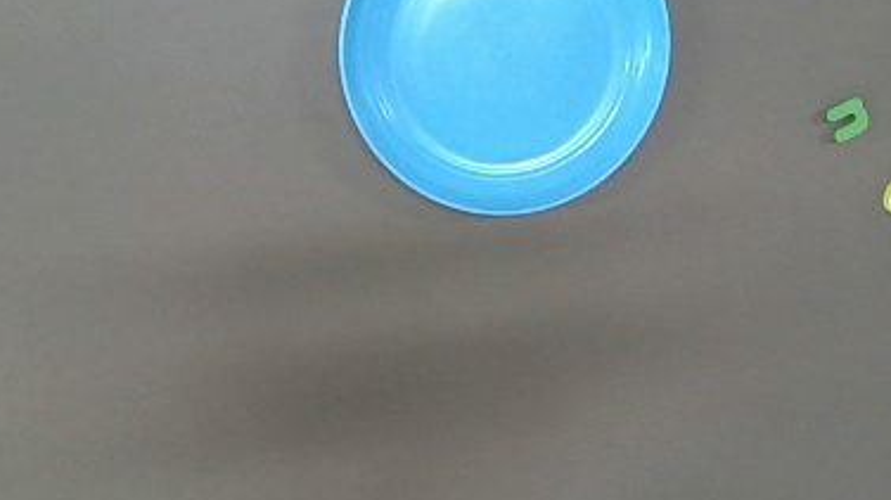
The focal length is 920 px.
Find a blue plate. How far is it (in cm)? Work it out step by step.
Position in the image: (503, 46)
Edge pixels: (342, 47), (669, 47)
Apparent size = 669 − 342 = 327 px
Real size ≈ 19.5 cm
Distance from the camera = focal length × real size ÷ apparent size = 920 × 19.5 ÷ 327 = 54.9 cm
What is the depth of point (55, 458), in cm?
62.3
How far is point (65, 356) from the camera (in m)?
0.608
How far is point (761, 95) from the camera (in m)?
0.579
